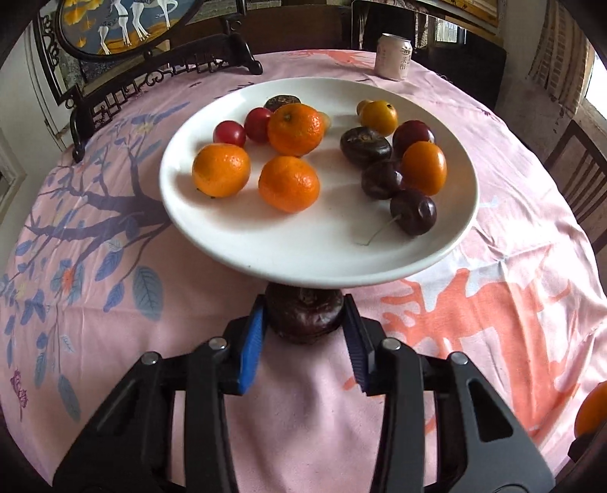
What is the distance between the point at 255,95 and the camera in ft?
0.72

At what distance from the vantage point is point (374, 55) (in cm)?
44.4

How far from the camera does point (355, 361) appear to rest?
86mm

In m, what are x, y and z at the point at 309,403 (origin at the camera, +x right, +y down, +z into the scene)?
(0.003, 0.082, 0.097)

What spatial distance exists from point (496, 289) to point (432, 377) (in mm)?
111

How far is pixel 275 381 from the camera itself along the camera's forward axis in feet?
0.34

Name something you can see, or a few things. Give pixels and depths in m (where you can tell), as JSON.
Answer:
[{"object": "drink can", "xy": [393, 57], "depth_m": 0.291}, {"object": "dark brown fruit", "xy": [304, 317], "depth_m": 0.103}, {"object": "white plate", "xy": [266, 258]}]

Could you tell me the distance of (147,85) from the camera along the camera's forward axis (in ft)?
0.97

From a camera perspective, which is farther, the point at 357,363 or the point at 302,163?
the point at 302,163

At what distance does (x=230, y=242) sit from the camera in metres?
0.12

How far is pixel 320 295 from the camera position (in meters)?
0.11

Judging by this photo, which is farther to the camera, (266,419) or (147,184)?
(147,184)

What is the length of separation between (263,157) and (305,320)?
0.452 feet

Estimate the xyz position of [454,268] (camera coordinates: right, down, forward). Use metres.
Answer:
(0.103, 0.019, 0.134)

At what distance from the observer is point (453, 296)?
124mm

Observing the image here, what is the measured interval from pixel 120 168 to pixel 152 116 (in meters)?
0.12
